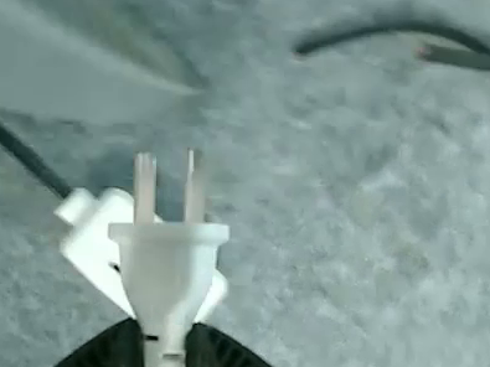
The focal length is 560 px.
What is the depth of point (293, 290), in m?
0.204
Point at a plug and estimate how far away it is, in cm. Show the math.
Location: (169, 259)
Edges: (124, 288), (215, 270)
Size in pixels = √((215 − 124)² + (288 − 270)²) = 93 px
Physical size ≈ 2.1 cm
Distance from the camera = focal length × physical size ÷ size in pixels = 560 × 2.1 ÷ 93 = 12.6 cm
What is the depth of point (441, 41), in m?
0.193
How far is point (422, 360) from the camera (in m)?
0.214
